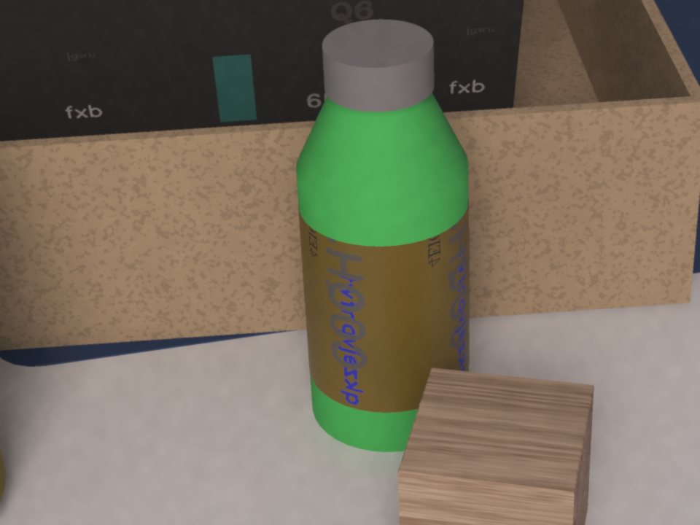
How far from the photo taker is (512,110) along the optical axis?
50.0 centimetres

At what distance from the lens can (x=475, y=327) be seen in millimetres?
535

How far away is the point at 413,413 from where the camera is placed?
0.477 meters

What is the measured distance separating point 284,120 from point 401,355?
0.180 m

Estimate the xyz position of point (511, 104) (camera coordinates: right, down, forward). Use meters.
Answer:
(0.062, -0.060, 0.622)

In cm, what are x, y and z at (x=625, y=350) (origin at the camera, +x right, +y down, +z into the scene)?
(8.8, 2.8, 52.1)

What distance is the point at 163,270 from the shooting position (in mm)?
521

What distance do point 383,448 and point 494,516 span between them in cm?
7.9

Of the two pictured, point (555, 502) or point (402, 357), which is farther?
point (402, 357)

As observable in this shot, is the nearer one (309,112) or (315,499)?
(315,499)

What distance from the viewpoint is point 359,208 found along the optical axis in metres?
0.438

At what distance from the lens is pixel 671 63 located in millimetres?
526

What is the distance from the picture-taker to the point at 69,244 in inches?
20.22

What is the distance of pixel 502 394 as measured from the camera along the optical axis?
0.433m

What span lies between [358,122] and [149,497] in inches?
4.99

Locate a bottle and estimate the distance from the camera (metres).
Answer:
(381,235), 0.442 metres

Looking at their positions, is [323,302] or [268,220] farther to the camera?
[268,220]

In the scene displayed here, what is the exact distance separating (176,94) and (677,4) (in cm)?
25.8
